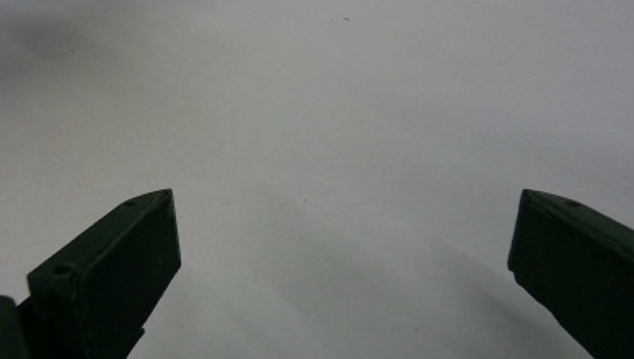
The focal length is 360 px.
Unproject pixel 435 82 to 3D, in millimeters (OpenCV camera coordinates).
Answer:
(56, -46, 168)

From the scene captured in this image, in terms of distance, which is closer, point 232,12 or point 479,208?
point 479,208

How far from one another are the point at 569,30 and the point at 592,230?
153 millimetres

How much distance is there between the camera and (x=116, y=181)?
0.162m

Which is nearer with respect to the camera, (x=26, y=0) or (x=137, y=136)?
(x=137, y=136)

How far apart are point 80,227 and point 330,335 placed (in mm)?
116

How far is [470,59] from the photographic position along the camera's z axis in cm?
17.3

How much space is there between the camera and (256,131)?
167mm

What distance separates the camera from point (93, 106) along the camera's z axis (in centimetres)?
19.6

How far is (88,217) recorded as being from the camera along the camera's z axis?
6.01 inches

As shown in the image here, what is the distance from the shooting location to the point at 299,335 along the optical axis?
11.4 cm

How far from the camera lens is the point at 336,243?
0.425ft

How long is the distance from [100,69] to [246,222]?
15.7 cm

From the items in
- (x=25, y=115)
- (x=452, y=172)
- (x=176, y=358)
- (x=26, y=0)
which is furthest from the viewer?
(x=26, y=0)

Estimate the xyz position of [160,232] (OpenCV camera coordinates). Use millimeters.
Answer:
(-36, 12, 81)

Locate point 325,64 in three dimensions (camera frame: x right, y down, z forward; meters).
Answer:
(0.004, -0.061, 0.187)

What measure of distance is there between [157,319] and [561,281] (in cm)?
12.1

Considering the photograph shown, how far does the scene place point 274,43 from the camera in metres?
0.204

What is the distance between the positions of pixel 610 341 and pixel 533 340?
42 millimetres

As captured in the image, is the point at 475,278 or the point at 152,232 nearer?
the point at 152,232

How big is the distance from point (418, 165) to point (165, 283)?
0.334ft

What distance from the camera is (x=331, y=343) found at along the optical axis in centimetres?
11.1

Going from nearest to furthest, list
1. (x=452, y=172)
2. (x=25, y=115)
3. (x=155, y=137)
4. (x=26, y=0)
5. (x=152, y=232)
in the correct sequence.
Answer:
1. (x=152, y=232)
2. (x=452, y=172)
3. (x=155, y=137)
4. (x=25, y=115)
5. (x=26, y=0)
